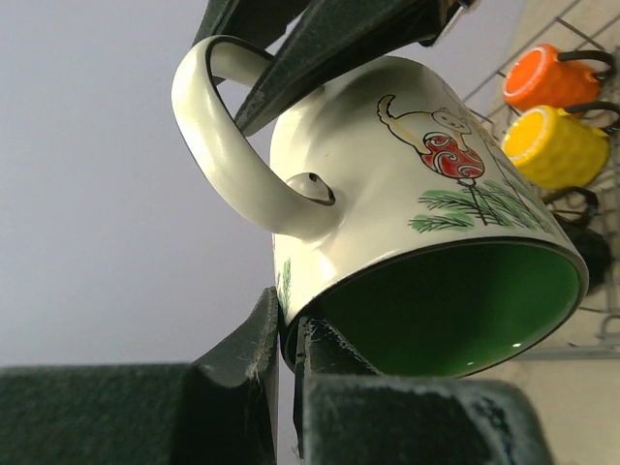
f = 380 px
[request] Can you see whether the spot at pixel (237, 320) or the spot at pixel (232, 55) is farther from the camera?
[reply] It would be the spot at pixel (237, 320).
[request] From where this photo was taken, how far away is the spot at pixel (464, 97) in cm?
[reply] 74.6 centimetres, roughly.
[request] I wonder if the spot at pixel (227, 347) is further away from the camera than the spot at pixel (230, 21).
[reply] no
[request] In this picture, how far from the camera is the spot at pixel (469, 142) in cm?
[reply] About 12.5 centimetres from the camera.
[request] Along the viewing direction, how far away is the spot at pixel (355, 145) in cm?
[reply] The spot at pixel (355, 145) sits about 12.6 centimetres away.
